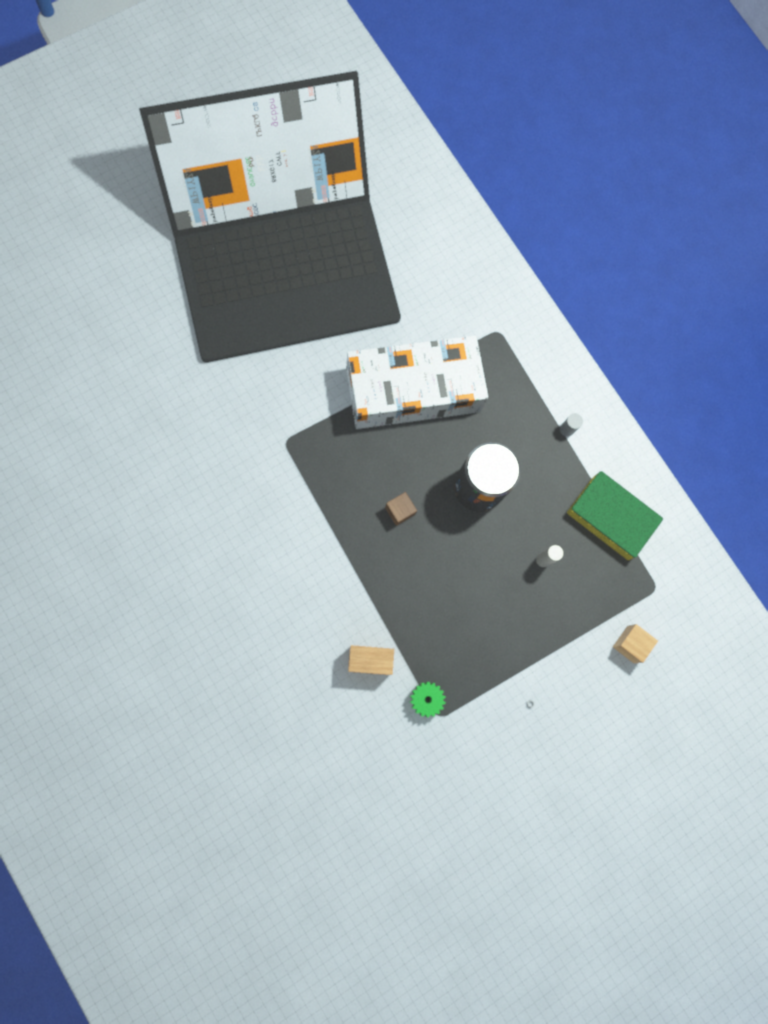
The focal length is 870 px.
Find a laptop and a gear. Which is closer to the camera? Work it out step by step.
Laptop: at (272, 214), depth: about 129.9 cm
Gear: at (433, 702), depth: about 116.8 cm
Compare the depths: 116.8 < 129.9
Closer to the camera: gear
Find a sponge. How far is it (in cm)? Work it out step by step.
Location: (615, 515)
Edge pixels: (583, 491), (647, 540)
Apparent size = sqrt((647 - 583)^2 + (540 - 491)^2) = 81 px
Actual size: about 11.3 cm
Distance from the camera = focal length * actual size / apparent size = 870 * 11.3 / 81 = 121.4 cm
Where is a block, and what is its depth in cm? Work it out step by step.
Location: (371, 660)
Edge pixels: (349, 658), (393, 662)
Apparent size = sqrt((393 - 349)^2 + (662 - 658)^2) = 44 px
Actual size: about 5.8 cm
Distance from the camera = focal length * actual size / apparent size = 870 * 5.8 / 44 = 114.7 cm
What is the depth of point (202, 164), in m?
1.223
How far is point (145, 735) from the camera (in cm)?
115.7
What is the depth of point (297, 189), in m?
1.282
